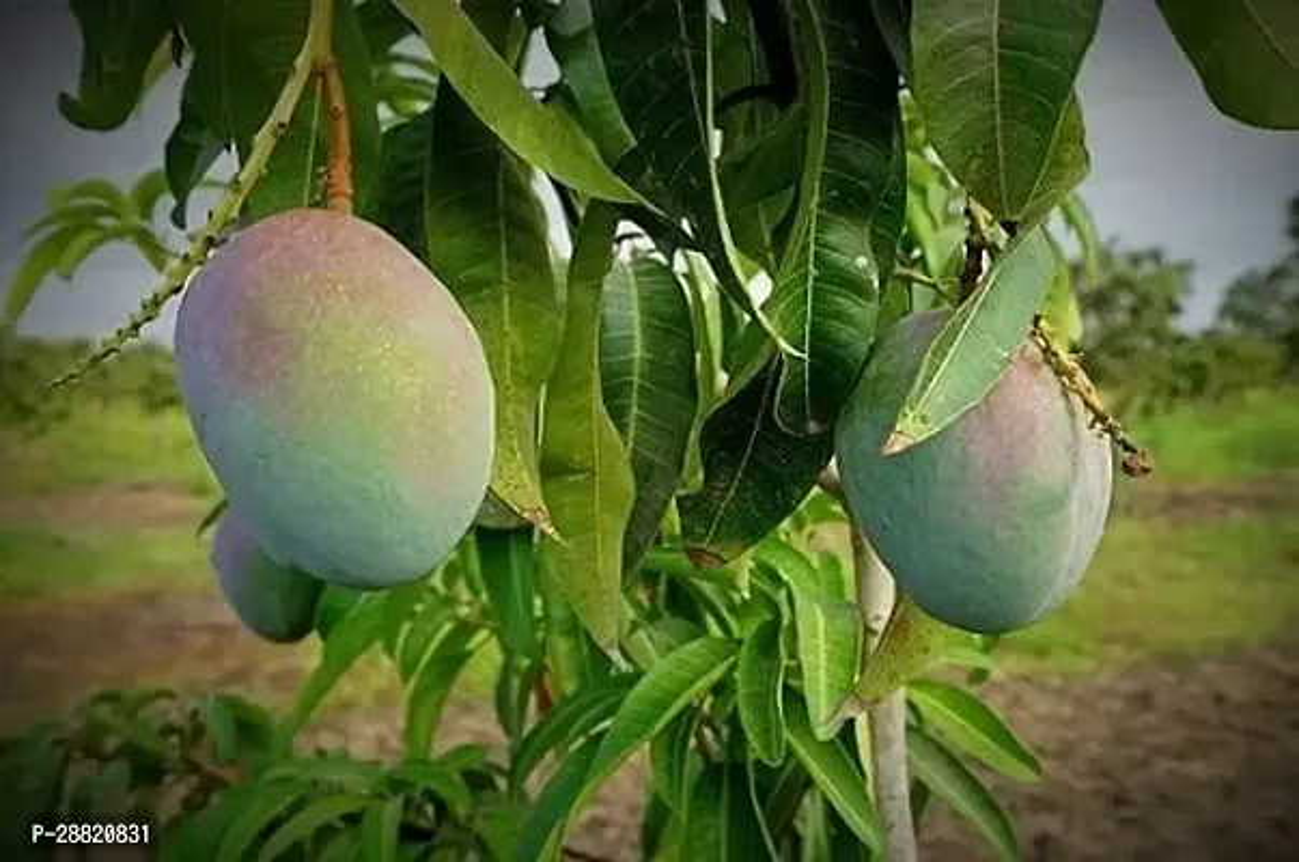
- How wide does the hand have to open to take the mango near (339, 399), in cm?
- About 8.2 cm
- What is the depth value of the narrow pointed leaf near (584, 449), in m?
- About 0.901 m
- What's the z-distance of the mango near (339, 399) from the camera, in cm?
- About 75.5 cm
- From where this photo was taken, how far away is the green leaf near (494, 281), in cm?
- About 85.9 cm
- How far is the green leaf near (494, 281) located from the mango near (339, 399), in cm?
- About 11.7 cm
